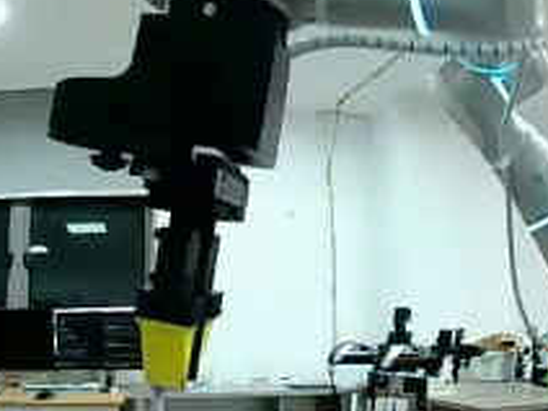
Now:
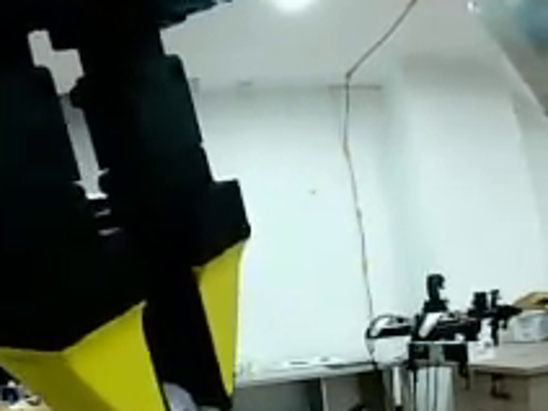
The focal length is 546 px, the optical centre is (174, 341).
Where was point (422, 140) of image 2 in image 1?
[405, 175]
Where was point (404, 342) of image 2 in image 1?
[365, 370]
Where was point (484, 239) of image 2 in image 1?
[455, 276]
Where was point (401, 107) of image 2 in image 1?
[389, 140]
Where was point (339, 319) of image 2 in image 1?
[303, 341]
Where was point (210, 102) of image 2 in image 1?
hidden
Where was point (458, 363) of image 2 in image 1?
[417, 396]
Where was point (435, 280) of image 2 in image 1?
[402, 313]
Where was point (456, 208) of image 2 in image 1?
[430, 244]
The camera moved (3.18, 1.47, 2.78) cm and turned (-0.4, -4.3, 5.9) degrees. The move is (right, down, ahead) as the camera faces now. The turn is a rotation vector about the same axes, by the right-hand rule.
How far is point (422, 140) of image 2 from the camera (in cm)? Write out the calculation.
In image 1: (405, 175)
Lens distortion: too large to triangulate
Depth by eye: about 274.1 cm
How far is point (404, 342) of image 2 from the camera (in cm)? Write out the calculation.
In image 1: (365, 370)
Lens distortion: too large to triangulate
Depth by eye: about 240.3 cm
